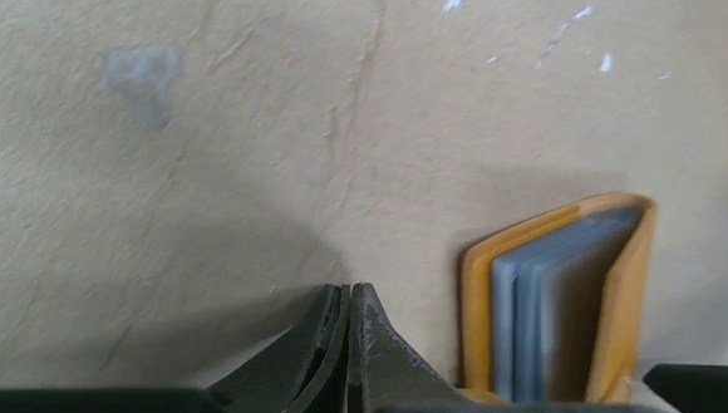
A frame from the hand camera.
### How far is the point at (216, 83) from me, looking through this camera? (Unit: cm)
12.3 centimetres

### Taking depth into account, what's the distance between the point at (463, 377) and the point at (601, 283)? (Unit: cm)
5.6 centimetres

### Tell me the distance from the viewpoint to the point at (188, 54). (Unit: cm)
11.9 centimetres

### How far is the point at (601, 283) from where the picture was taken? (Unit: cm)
17.3 centimetres

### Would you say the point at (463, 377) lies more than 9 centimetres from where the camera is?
Yes

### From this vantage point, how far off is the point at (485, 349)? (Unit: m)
0.173 metres

